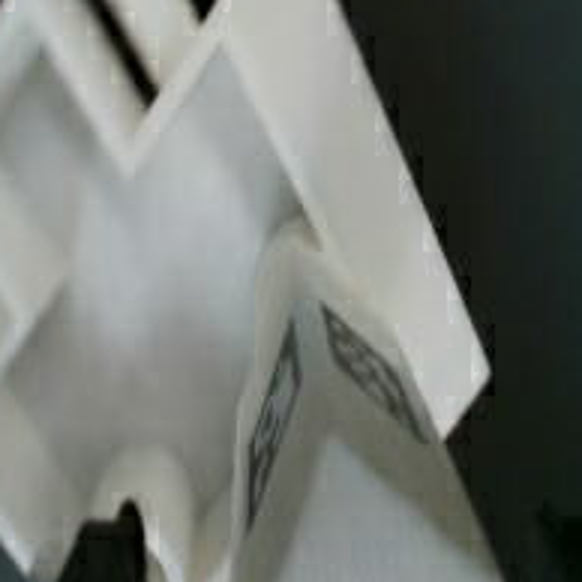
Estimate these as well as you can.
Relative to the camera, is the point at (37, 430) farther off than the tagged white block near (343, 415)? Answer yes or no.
Yes
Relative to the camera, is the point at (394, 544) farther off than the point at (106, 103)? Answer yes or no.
No
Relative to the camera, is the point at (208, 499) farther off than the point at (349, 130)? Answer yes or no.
Yes
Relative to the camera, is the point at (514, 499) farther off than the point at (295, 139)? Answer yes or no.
Yes
